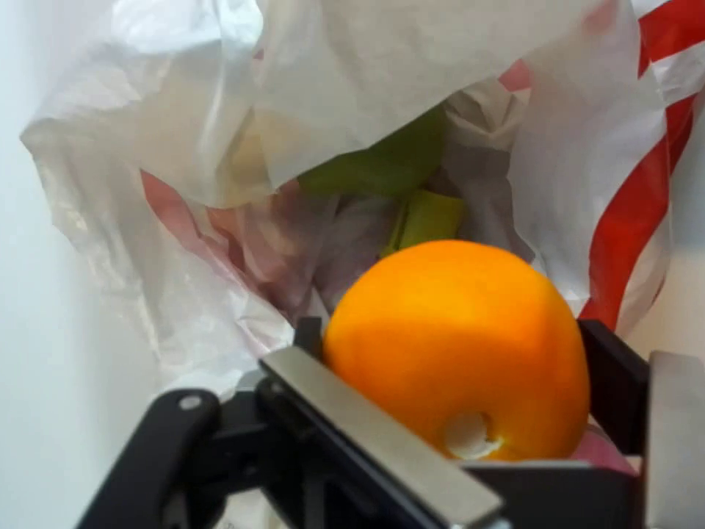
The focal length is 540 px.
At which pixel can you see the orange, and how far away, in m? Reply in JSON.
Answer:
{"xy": [455, 346], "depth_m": 0.130}

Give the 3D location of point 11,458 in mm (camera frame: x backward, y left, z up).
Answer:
(-532, 339, -193)

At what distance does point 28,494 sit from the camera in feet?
1.787

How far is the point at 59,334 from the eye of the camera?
466 mm

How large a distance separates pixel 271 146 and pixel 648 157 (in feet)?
0.547

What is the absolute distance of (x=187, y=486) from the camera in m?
0.093

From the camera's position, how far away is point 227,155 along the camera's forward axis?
0.893 ft

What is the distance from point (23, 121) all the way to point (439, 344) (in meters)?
0.403

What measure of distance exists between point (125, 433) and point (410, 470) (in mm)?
473

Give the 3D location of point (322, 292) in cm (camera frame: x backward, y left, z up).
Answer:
(-36.8, 2.0, -1.9)

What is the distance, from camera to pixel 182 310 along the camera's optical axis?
1.199 feet

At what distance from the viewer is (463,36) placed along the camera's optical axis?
0.198 meters

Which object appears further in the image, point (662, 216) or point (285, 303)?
point (285, 303)

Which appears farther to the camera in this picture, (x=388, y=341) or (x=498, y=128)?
(x=498, y=128)

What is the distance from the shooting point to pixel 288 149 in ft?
0.854

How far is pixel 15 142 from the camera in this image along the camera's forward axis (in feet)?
1.346

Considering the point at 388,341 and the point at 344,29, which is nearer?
the point at 388,341

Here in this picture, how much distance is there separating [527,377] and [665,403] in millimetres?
30
